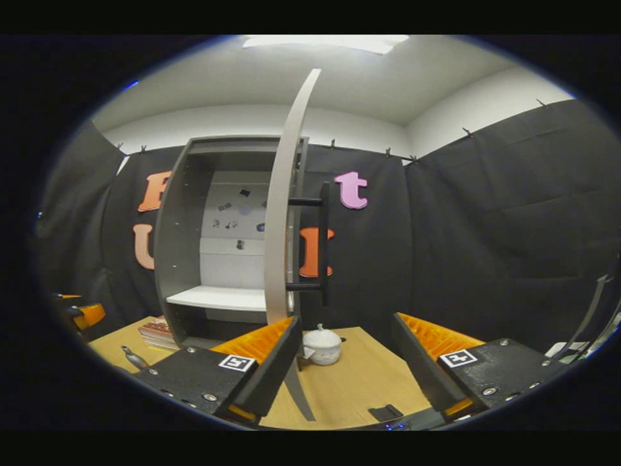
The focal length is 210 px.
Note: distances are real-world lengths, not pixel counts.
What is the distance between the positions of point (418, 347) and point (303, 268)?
929mm

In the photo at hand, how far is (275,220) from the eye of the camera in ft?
0.442

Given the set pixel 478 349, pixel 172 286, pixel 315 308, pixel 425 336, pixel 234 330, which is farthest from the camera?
pixel 315 308

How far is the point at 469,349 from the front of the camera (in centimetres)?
5.6

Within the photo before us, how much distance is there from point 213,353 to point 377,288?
1.272 metres

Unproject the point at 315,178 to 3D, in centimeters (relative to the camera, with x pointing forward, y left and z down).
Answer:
(141.6, -3.1, -43.8)

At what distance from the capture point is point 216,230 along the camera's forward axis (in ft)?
2.792

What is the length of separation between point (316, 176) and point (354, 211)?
0.398 metres

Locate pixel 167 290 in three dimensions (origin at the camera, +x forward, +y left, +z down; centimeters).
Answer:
(51.3, 45.8, 19.6)

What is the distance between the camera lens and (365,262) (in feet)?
4.086

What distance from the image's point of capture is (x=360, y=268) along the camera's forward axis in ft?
4.038

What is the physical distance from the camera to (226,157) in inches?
28.31

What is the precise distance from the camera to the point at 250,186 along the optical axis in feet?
3.007

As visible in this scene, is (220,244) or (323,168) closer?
(220,244)

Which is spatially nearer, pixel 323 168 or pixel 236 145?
pixel 236 145

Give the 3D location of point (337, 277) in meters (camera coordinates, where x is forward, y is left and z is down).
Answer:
(1.201, -0.157, 0.306)

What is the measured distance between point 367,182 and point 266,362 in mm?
1519

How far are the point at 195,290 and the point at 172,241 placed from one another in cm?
24.6

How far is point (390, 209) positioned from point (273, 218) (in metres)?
1.397

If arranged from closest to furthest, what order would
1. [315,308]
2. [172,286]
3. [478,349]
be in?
[478,349], [172,286], [315,308]

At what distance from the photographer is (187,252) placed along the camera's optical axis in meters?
0.695

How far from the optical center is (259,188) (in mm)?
921
